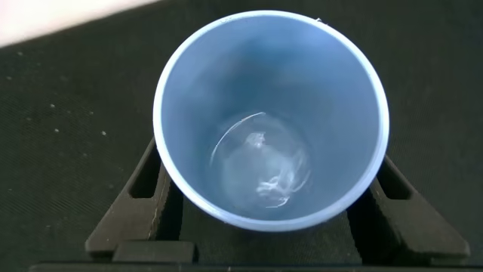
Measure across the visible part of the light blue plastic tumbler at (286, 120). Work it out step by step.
Actual size ≈ 7.2 cm
Opposite edges: (153, 120), (388, 120)
Size in pixels = 388 − 153 = 235 px
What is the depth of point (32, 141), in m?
0.19
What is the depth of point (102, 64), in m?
0.21
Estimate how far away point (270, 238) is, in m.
0.17
